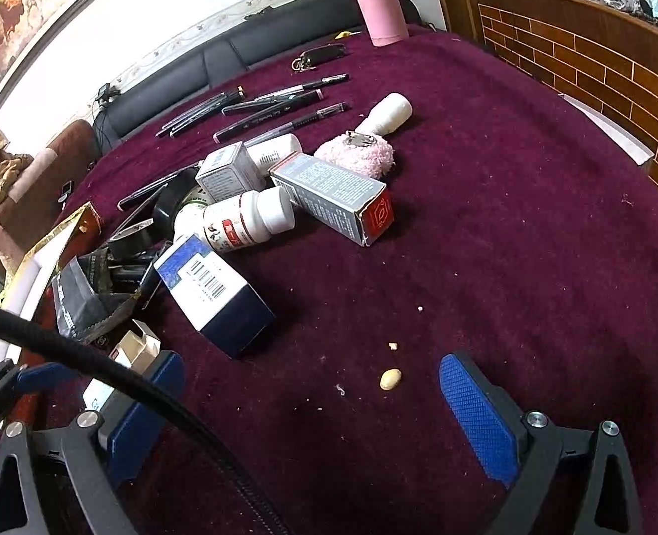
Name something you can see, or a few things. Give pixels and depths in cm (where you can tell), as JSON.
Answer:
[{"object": "pink flask", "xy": [379, 0]}, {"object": "black cable", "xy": [124, 388]}, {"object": "white pill bottle", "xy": [245, 221], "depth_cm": 17.9}, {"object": "maroon tablecloth", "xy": [499, 218], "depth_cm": 15.4}]

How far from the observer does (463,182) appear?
0.18m

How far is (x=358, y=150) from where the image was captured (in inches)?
7.54

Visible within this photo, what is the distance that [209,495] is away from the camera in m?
0.11

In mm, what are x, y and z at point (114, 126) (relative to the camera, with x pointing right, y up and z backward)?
(-1122, 755, -1204)

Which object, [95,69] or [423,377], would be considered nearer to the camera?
[423,377]

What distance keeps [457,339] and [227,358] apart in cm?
11.7

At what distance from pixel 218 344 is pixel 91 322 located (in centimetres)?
10.3

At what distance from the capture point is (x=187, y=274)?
15.0cm

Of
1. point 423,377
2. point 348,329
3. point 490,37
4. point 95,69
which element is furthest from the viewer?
point 95,69

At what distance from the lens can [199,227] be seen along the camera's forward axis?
0.607 feet

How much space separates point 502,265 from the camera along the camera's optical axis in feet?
0.45

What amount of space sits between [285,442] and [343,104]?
297 millimetres

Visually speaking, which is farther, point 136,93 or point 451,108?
point 136,93

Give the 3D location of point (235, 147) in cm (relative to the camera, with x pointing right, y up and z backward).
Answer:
(-6.8, 8.8, -20.6)

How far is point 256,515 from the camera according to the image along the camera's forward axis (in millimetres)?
98

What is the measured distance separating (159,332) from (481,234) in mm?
209

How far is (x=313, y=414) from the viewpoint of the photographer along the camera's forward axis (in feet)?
0.41
